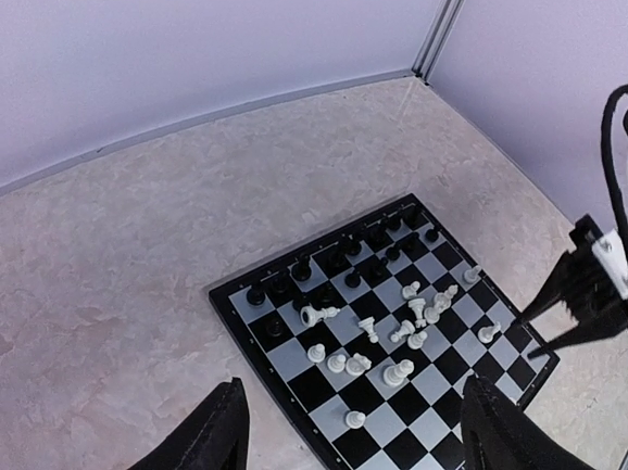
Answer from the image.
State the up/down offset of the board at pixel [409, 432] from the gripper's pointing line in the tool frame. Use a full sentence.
To bring the jaws onto the board vertically in the wrist view, the gripper should travel 22.2cm down.
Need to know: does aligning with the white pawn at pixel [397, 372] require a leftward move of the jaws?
No.
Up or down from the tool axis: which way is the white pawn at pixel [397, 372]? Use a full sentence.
For pointing at the white pawn at pixel [397, 372], the required vertical shift in the gripper's frame is down.
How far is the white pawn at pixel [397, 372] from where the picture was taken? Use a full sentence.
The z-distance from the camera to the white pawn at pixel [397, 372] is 30.6cm.
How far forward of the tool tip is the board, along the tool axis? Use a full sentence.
The approach-axis offset between the TCP and the board is 12.0cm.
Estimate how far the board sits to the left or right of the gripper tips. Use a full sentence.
The off-center distance of the board from the gripper centerline is 5.3cm right.
